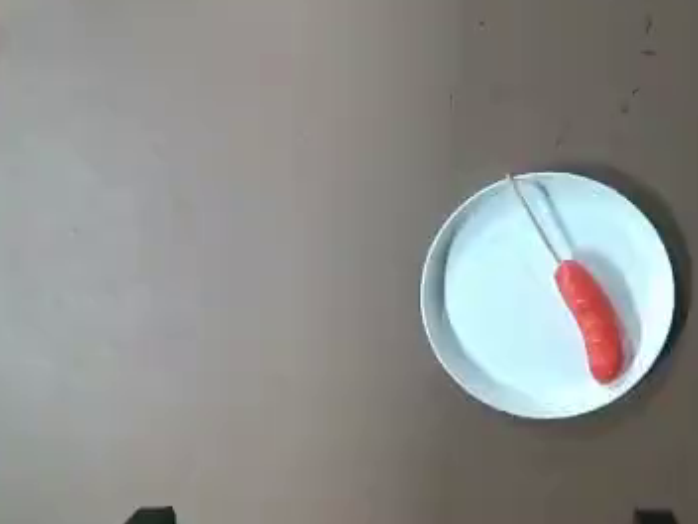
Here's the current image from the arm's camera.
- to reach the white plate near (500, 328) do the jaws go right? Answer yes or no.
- Yes.
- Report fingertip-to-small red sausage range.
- About 40.2 cm.
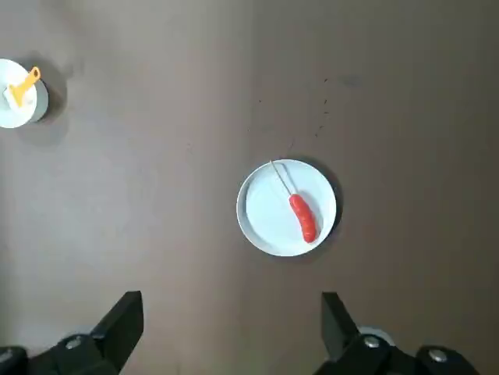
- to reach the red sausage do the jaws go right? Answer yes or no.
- Yes.
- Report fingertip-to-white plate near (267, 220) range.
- About 42.4 cm.
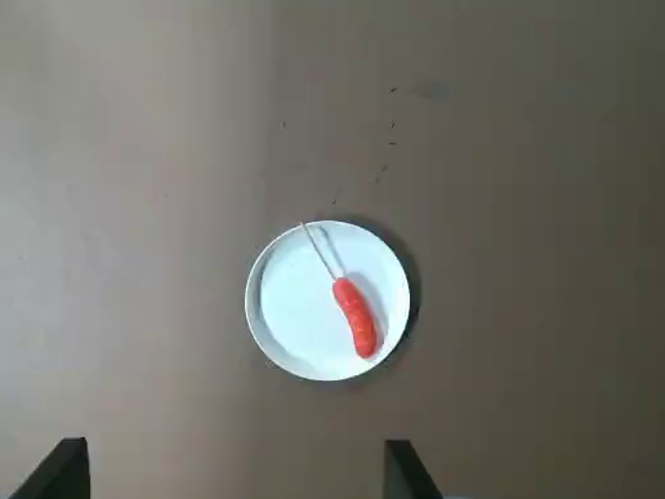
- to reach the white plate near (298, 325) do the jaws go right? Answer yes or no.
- Yes.
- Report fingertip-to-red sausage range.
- About 40.3 cm.
